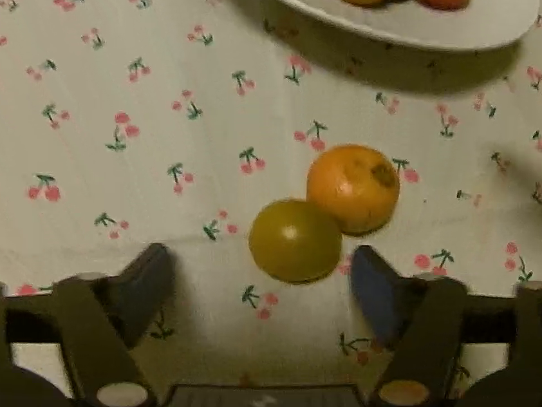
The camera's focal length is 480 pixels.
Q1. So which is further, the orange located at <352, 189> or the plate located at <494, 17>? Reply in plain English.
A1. Of the pair the orange located at <352, 189> and the plate located at <494, 17>, the one farther out is the plate.

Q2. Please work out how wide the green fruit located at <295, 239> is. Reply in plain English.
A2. The span of the green fruit located at <295, 239> from edge to edge is 3.4 centimeters.

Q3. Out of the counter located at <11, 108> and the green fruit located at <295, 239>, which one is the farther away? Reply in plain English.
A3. Comparing the counter located at <11, 108> with the green fruit located at <295, 239>, the object at greater depth is the counter.

